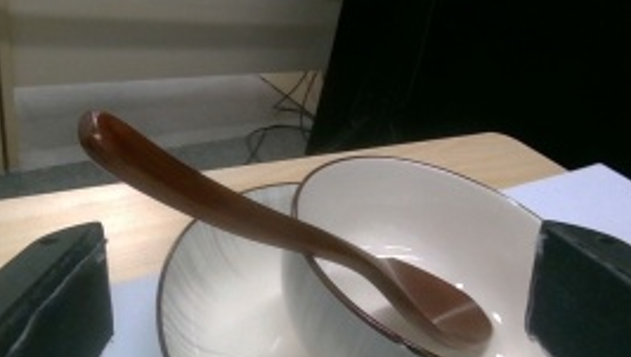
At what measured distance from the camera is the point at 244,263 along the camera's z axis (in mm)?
230

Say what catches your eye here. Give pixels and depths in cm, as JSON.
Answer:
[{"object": "white plate", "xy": [211, 346], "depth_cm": 19.1}, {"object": "white bowl", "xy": [412, 209], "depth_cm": 22.8}, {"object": "brown wooden spoon", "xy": [242, 209], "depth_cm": 12.8}]

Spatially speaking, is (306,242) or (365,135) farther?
(365,135)

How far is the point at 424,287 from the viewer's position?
21.6 cm

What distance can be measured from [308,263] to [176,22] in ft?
4.73

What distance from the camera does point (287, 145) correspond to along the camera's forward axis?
2.00 meters

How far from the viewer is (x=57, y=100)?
59.48 inches

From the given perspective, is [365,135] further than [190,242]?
Yes

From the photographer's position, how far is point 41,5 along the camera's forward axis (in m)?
1.19

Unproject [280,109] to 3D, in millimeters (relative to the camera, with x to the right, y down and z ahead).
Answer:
(-156, -290, 2210)

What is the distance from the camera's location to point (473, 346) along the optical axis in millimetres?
205

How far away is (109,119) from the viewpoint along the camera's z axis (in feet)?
0.34

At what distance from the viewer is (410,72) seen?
4.860 ft

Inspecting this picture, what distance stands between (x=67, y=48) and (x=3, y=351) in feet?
4.60

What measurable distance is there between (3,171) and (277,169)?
1283 millimetres

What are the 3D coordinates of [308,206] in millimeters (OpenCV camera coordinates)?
(-3, 11, 191)

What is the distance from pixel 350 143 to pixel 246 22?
0.50 m

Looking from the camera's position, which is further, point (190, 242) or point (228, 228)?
point (190, 242)
